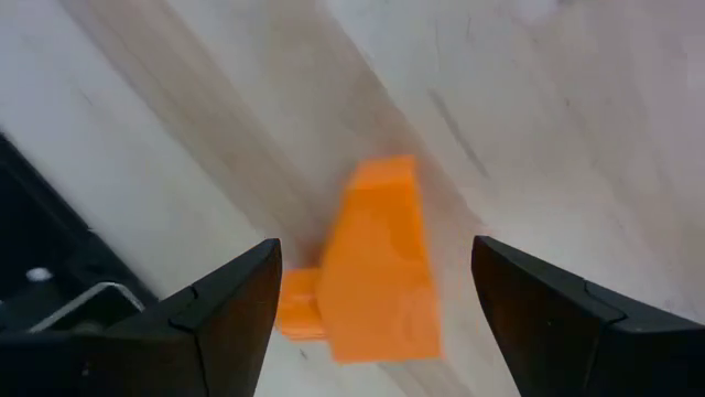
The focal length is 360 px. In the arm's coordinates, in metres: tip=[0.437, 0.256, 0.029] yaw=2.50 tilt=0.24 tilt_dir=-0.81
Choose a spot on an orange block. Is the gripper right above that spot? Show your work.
Orange block: at (376, 291)
Going straight down, the gripper lands at: (385, 258)
Error right in the image ≈ -0.002 m
Error up in the image ≈ -0.012 m
Image right, in the arm's axes = (cos(yaw), sin(yaw)) = (cos(2.50), sin(2.50)) = (-0.801, 0.598)
Image up, in the arm's axes = (-sin(yaw), cos(yaw)) = (-0.598, -0.801)
Move = error right × image right + error up × image up = -0.002 × (-0.801, 0.598) + (-0.012) × (-0.598, -0.801) = (0.009, 0.008) m
New position = tip + move = (0.437, 0.256) + (0.009, 0.008) = (0.446, 0.264) m
Distance to move = √(0.009² + 0.008²) = 0.012 m
Lined up (within 0.02 m)? 0.012 < 0.02, so yes
